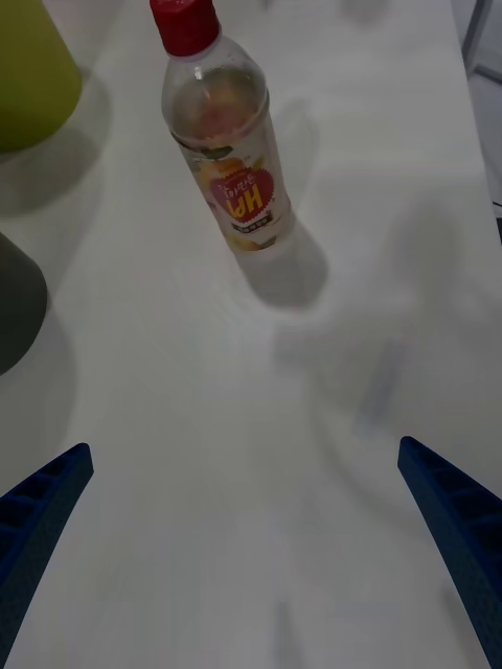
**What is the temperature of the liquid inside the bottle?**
The temperature of the liquid cannot be determined from the photo.

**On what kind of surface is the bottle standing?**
On a white, smooth surface.

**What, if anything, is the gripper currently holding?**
The gripper is not holding anything.

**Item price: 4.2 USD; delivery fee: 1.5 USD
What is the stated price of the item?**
4.2 USD

**Which of the spot at (x=18, y=301) and the spot at pixel (x=222, y=175) is the camera farther from?**
The spot at (x=18, y=301).

